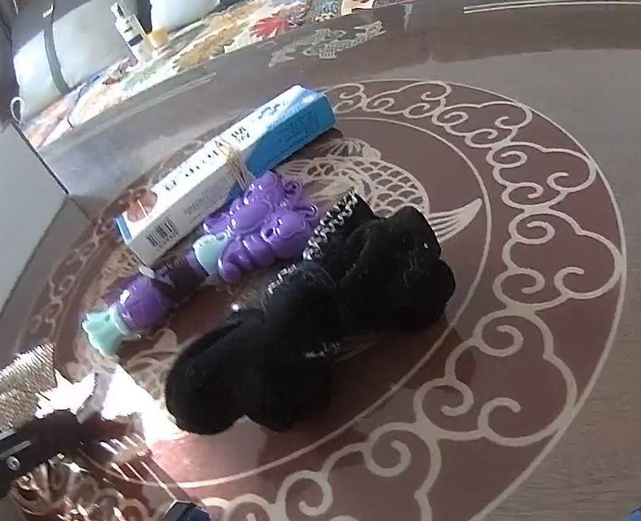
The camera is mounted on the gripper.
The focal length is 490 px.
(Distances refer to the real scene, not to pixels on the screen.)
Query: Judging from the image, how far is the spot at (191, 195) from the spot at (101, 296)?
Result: 8.4 centimeters
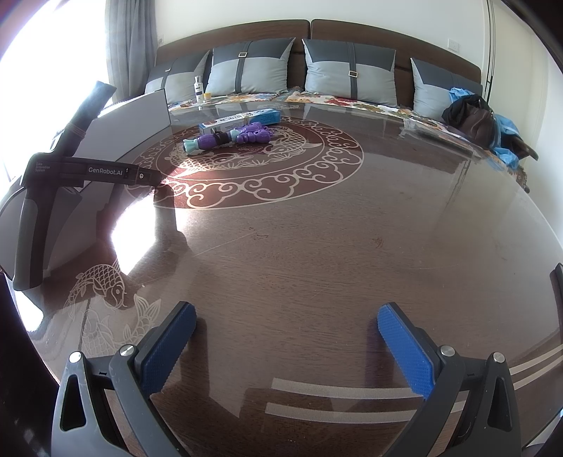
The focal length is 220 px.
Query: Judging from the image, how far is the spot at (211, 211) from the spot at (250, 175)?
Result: 6.6 centimeters
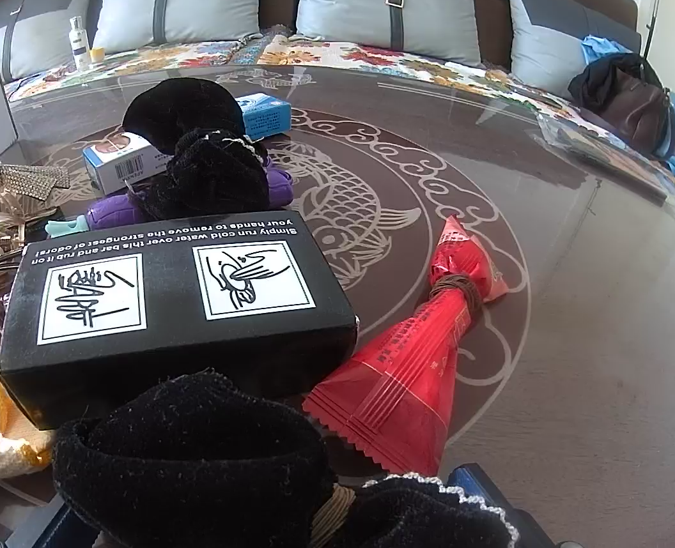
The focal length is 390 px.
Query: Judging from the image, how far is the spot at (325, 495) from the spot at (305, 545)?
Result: 1.1 centimeters
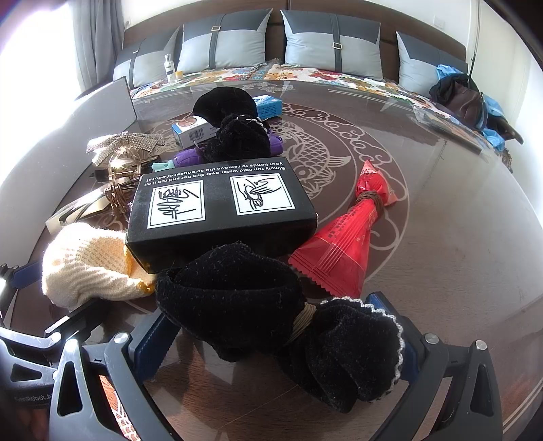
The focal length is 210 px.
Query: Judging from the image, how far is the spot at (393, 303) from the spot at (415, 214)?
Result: 8.9 centimeters
